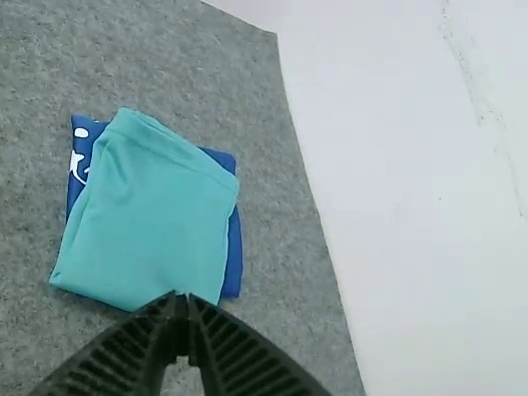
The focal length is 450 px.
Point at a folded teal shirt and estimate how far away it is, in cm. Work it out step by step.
Pixel: (149, 215)
Edge pixels: (126, 309), (184, 139)
Span in the image = √((184 - 126)² + (309 - 139)²) = 180 px
Actual span ≈ 15.9 cm
Distance from the camera = focal length · actual span / span in the image = 450 · 15.9 / 180 = 39.8 cm
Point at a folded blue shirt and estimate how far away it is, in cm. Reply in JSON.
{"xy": [231, 246], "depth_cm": 46.3}
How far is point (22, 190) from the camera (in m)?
0.359
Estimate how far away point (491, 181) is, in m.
0.475
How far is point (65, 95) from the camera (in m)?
0.418
